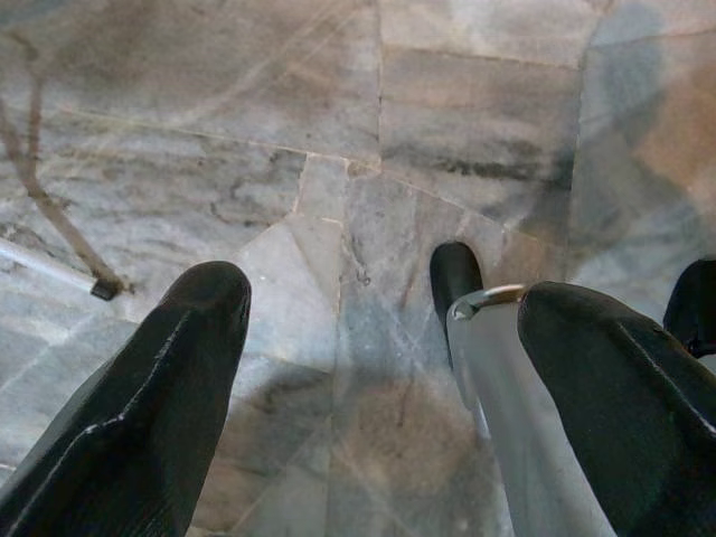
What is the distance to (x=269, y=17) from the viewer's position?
2.211ft

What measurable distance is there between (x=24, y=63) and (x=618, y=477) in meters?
0.97

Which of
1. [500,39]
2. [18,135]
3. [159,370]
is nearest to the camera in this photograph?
[159,370]

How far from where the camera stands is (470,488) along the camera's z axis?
0.67m

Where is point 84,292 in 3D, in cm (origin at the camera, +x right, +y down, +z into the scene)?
(-45.6, 4.3, 74.2)

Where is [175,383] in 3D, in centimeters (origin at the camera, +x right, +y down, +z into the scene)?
(-2.6, 1.6, 6.3)

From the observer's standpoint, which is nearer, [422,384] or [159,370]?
[159,370]

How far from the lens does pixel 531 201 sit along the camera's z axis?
0.63 metres

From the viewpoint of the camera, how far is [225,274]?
0.308ft

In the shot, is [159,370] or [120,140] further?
[120,140]

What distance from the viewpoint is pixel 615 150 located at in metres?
0.62

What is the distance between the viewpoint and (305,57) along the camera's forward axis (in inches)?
26.32

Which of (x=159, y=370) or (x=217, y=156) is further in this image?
(x=217, y=156)

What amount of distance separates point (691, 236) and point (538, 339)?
25.99 inches

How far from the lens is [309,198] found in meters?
0.68

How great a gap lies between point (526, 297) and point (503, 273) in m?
0.56

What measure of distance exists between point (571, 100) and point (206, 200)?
556mm

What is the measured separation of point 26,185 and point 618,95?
932mm

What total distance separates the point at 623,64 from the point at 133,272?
0.79 meters

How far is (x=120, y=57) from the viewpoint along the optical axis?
28.16 inches

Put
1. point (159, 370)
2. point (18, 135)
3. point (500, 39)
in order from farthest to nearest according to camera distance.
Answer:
point (18, 135), point (500, 39), point (159, 370)

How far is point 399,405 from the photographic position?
675 mm

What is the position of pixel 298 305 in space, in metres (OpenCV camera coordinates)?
(-0.094, 0.060, 0.688)
